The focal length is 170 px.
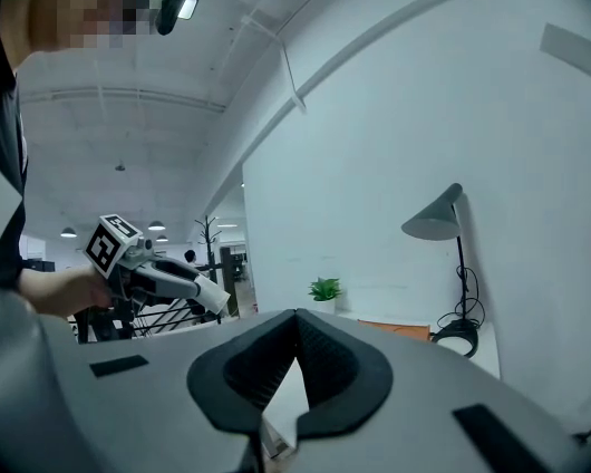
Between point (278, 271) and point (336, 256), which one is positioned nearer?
point (336, 256)

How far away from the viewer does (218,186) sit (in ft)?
7.78

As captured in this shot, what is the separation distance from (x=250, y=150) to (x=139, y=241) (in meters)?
1.59

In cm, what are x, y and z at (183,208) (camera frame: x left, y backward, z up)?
(417.9, -555.0, 102.1)

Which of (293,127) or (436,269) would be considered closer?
(436,269)

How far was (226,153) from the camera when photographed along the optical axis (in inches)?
80.58

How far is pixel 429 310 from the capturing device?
1.713ft

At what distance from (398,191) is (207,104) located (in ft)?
9.44

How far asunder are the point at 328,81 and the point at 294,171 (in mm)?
616

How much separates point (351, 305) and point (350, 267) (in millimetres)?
199

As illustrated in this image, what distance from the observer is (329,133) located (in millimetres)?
832

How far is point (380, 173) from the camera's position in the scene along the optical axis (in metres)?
0.65

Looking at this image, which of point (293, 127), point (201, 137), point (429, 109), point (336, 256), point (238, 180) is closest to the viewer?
point (429, 109)

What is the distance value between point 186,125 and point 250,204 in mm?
2503

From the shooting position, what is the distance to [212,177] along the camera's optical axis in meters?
2.65

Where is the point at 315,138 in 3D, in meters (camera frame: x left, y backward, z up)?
(-0.118, -0.919, 0.589)

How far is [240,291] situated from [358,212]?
4.45 m

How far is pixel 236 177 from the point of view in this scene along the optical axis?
2.10 meters

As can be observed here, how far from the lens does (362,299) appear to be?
75.6 cm

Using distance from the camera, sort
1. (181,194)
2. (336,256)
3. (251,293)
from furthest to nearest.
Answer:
(181,194), (251,293), (336,256)

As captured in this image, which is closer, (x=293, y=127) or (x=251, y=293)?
(x=293, y=127)

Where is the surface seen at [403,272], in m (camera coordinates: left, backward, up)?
(-0.434, -0.610, -0.151)

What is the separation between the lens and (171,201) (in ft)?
16.58
